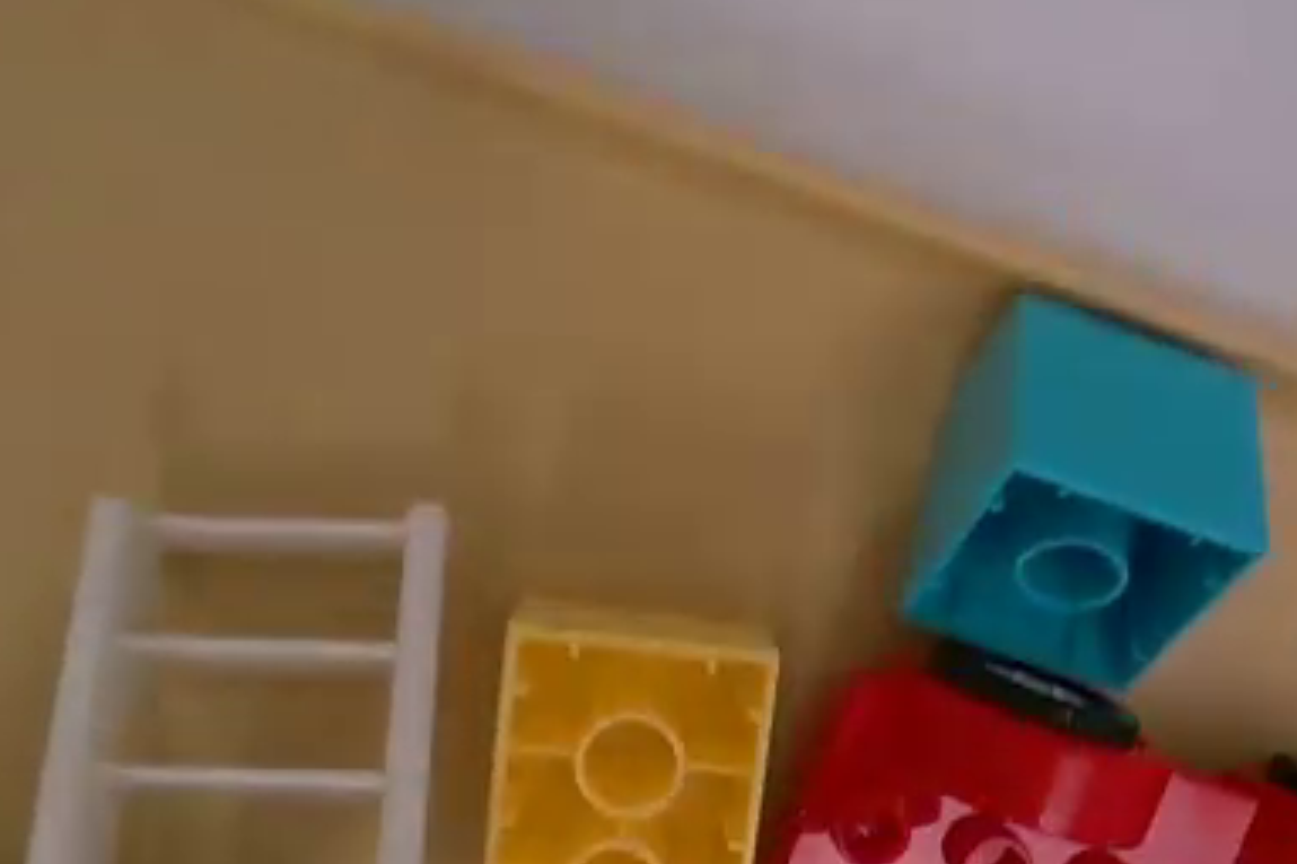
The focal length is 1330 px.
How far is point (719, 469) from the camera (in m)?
0.175
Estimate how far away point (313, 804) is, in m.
0.182
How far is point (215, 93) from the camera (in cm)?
16.5
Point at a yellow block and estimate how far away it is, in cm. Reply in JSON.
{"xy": [621, 821], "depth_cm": 16.4}
